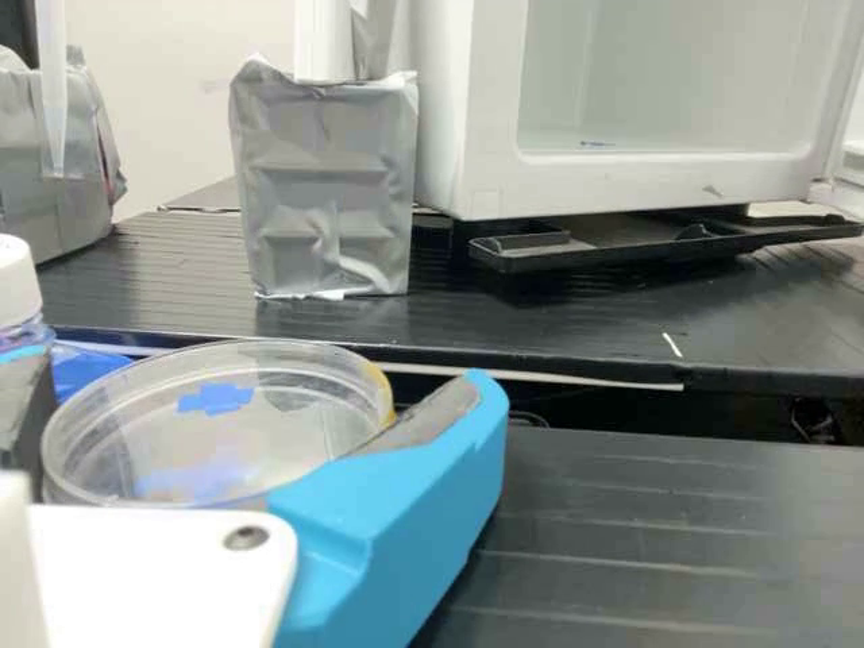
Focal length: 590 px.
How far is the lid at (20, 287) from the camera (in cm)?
23.9
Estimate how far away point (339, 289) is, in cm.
33.7
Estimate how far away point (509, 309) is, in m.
0.322
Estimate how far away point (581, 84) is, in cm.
64.2
